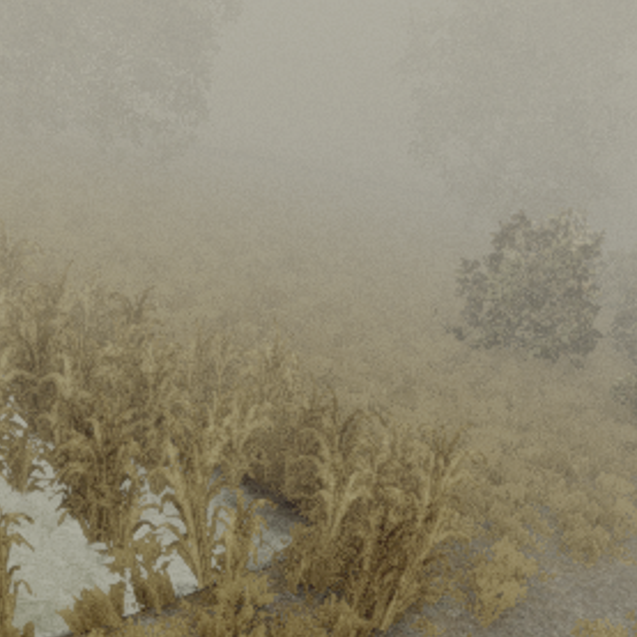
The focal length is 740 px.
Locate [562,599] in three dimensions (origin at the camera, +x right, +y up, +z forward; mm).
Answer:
(3064, -3570, 9224)

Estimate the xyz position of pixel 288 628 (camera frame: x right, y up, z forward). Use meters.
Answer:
(-0.27, -2.90, 6.48)

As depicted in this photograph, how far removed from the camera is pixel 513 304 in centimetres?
1915

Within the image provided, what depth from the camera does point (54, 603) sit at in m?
7.12

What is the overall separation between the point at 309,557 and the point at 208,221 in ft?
68.9

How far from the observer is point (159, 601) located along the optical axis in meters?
7.09

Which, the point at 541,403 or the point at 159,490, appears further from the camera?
the point at 541,403

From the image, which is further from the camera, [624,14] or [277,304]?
[624,14]

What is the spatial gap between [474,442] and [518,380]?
188 inches

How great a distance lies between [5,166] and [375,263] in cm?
1446

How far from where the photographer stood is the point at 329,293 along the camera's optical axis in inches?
857

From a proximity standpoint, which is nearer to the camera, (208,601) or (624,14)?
(208,601)

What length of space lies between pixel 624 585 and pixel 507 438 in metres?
3.88

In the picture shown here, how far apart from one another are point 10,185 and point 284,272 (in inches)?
364

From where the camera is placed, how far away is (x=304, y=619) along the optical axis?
7265mm

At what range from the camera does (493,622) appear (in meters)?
8.26

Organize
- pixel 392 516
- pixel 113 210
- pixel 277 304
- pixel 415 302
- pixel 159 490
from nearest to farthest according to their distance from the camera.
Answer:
pixel 392 516 → pixel 159 490 → pixel 277 304 → pixel 415 302 → pixel 113 210

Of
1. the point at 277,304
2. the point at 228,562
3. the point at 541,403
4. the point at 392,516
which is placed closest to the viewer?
the point at 228,562

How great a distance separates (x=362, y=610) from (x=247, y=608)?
4.90ft

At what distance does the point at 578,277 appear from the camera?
19.1 meters
